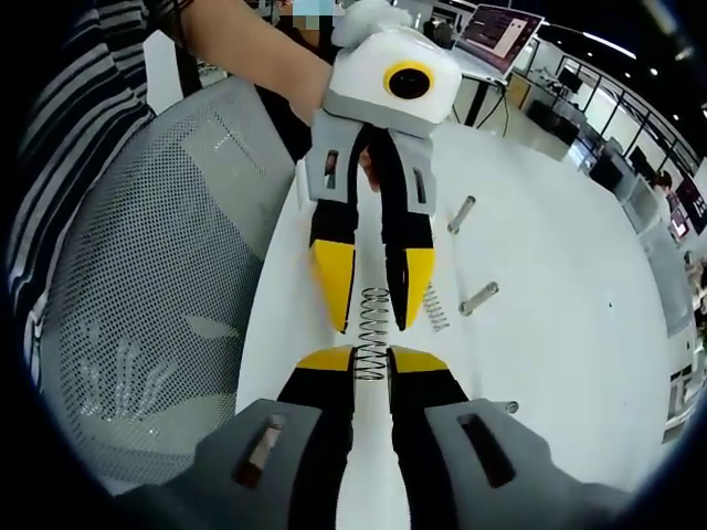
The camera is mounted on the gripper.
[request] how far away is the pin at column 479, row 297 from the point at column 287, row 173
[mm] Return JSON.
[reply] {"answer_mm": 300}
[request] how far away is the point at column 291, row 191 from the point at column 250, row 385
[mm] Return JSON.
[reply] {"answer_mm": 248}
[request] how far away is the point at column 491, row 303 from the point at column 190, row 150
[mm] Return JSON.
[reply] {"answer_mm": 366}
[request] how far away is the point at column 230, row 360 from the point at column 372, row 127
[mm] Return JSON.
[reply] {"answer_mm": 247}
